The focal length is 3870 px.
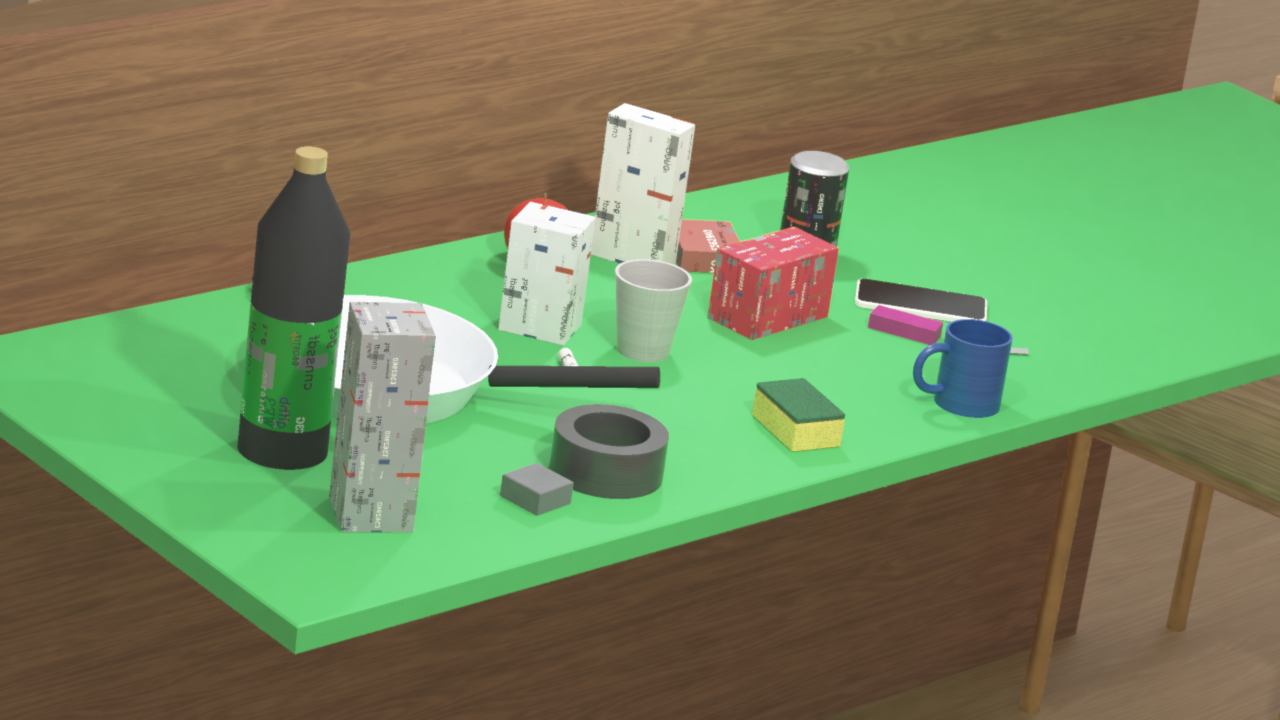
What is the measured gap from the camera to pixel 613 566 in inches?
189.03

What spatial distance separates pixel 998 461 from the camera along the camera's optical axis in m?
5.24

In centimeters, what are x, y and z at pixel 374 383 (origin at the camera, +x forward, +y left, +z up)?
(354.9, 24.4, -2.2)

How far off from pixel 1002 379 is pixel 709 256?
1.371 feet

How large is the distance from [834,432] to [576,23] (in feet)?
2.35

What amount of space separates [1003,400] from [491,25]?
72.4 cm

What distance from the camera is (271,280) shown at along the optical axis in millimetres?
3639

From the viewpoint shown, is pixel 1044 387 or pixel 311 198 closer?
pixel 311 198

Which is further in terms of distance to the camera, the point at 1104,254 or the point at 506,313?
the point at 1104,254

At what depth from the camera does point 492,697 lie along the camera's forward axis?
4.75m

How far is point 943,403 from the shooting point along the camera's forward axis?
403.3 cm

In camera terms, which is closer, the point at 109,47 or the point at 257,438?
the point at 257,438

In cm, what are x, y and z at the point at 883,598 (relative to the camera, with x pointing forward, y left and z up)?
(519.4, -32.7, -32.0)

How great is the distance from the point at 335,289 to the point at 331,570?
285 mm

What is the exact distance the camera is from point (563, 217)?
4049mm

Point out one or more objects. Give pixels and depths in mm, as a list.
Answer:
- block (905,325): 4187 mm

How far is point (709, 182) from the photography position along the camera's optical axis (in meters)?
4.64

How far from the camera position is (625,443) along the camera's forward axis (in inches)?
150.36
